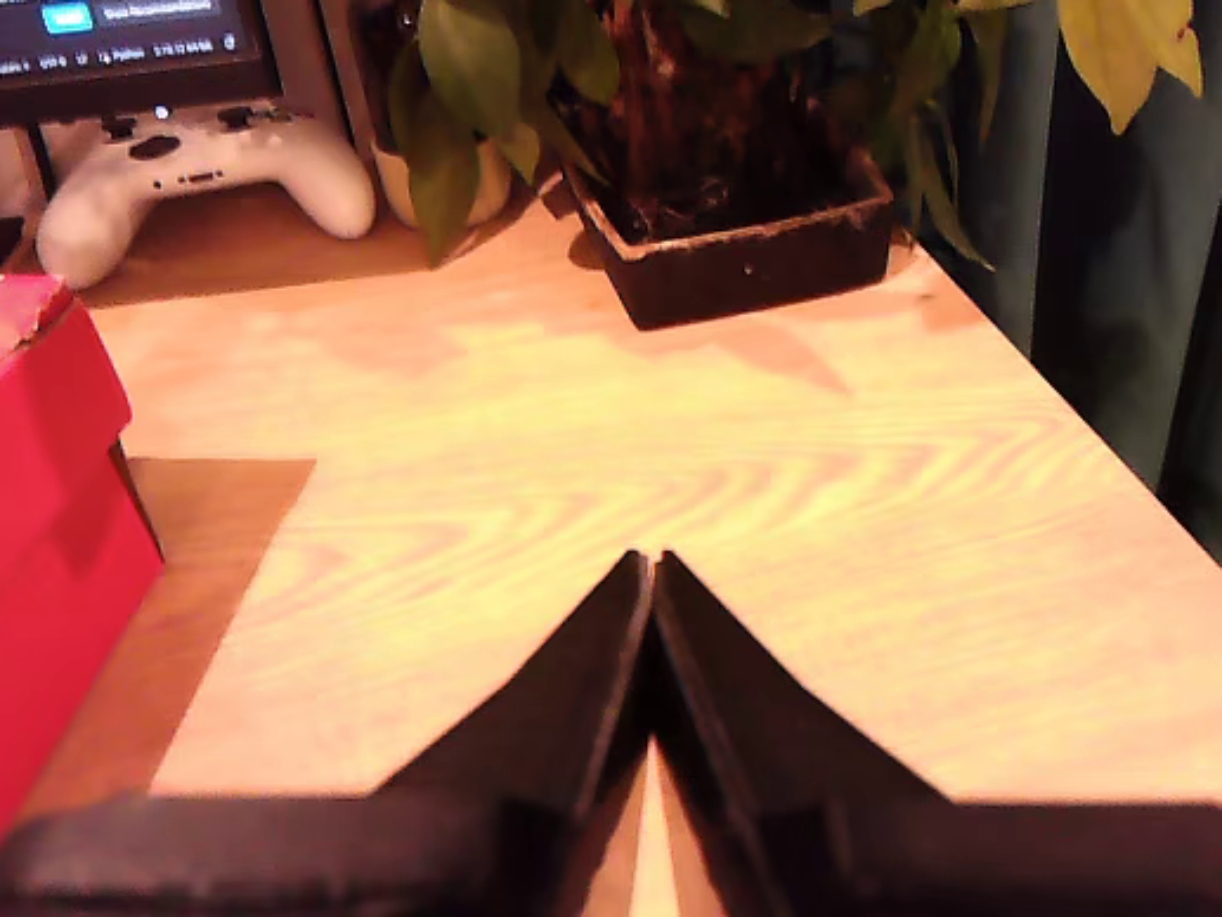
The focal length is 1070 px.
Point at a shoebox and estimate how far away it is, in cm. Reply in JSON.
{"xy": [13, 556], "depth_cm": 27.8}
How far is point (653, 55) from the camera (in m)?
0.467
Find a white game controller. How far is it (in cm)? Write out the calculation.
Position in the image: (249, 147)
Opposite edges: (43, 217), (356, 159)
Apparent span = sqrt((356 - 43)^2 + (217 - 159)^2) = 318 px
Actual span ≈ 14.8 cm
Depth = focal length * actual span / apparent span = 1070 * 14.8 / 318 = 49.8 cm
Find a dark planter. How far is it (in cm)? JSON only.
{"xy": [826, 254], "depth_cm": 44.9}
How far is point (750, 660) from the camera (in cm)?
10.1
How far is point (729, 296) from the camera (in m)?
0.451
